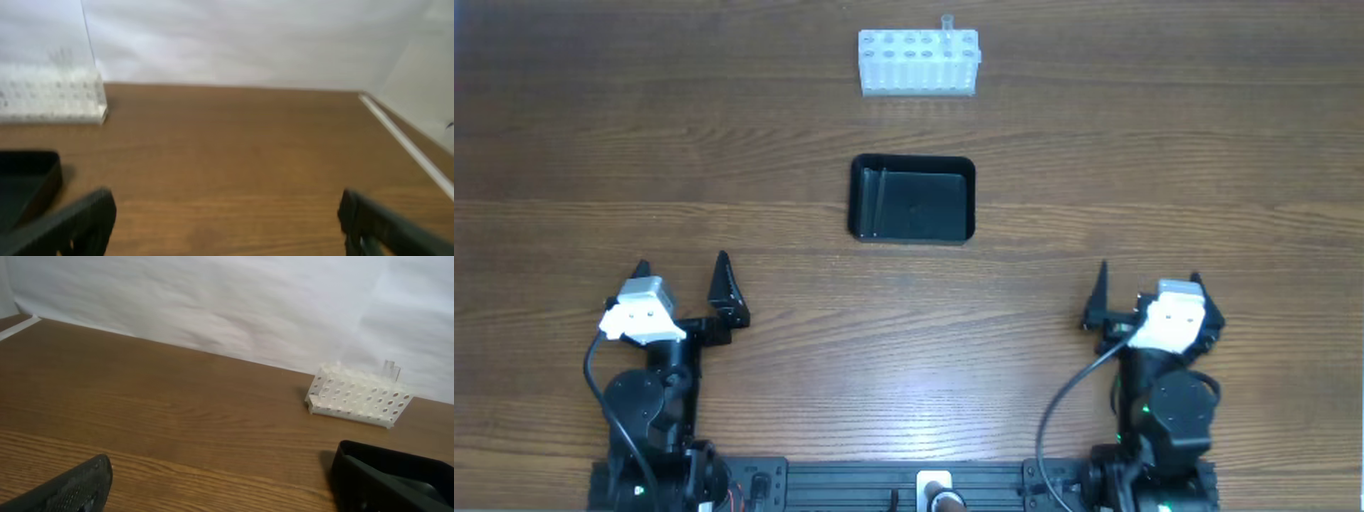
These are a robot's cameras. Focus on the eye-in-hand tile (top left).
**how far is the hand from the rack at <49, 99> at the finger tips
Use inches. Digits only.**
17.6

